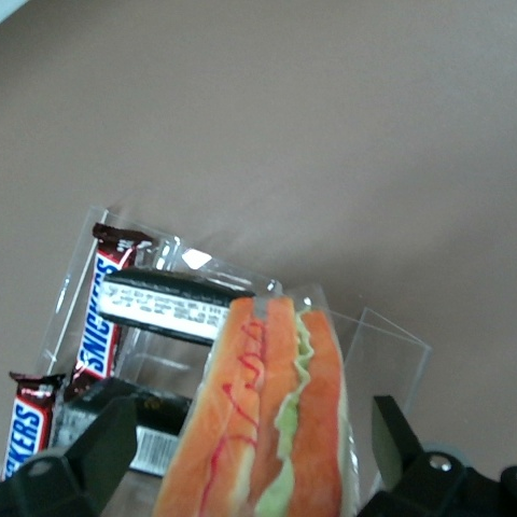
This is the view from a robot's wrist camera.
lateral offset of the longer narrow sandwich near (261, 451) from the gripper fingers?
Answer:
0.3 cm to the right
